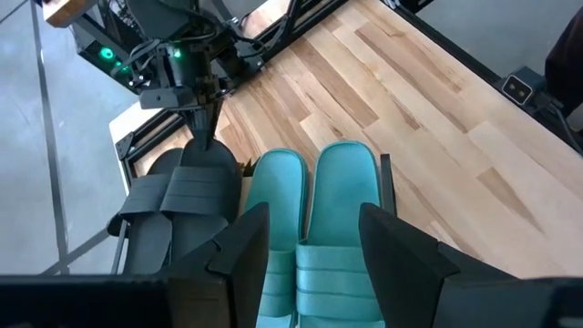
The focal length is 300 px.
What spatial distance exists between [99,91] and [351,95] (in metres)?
2.57

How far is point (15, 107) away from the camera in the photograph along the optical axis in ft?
9.31

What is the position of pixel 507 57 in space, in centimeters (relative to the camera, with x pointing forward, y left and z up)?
(138.7, -101.9, 51.7)

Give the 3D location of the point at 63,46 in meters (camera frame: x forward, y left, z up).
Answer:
(2.964, 2.341, 1.226)

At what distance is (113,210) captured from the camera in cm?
190.5

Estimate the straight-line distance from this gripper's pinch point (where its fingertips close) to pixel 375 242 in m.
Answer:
0.03

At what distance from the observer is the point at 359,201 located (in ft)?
1.14

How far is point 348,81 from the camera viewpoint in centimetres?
62.8

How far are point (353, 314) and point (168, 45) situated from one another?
1.204 feet

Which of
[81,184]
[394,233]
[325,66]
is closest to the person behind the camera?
[394,233]

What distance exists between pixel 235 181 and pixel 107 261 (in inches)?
70.31

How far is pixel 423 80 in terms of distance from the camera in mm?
569

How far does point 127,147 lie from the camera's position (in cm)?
75.6

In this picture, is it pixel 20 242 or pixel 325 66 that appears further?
pixel 20 242

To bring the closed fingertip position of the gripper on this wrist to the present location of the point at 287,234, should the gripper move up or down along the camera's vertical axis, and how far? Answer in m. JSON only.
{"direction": "down", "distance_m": 0.065}

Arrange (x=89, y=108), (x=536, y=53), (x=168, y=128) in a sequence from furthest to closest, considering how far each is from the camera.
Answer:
(x=89, y=108) → (x=536, y=53) → (x=168, y=128)

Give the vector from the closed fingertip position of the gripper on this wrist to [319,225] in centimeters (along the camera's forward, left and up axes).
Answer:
(23.8, -2.0, -5.0)

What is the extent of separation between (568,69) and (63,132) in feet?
10.02

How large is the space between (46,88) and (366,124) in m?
3.39

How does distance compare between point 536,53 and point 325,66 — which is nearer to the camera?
point 325,66

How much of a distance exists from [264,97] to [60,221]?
7.032 feet

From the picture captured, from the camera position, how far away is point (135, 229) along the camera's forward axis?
0.45m

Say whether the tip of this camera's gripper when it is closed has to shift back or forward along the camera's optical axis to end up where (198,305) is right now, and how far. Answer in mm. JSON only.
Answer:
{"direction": "back", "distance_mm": 69}

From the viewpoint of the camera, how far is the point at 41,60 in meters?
3.00

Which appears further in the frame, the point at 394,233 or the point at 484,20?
the point at 484,20

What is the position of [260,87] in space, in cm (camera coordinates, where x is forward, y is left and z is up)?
(70.4, 7.8, 18.8)

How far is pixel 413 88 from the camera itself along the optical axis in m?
0.57
